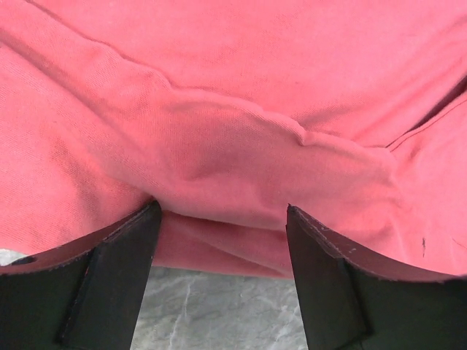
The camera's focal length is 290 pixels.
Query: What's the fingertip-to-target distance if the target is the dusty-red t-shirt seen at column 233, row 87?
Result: 67mm.
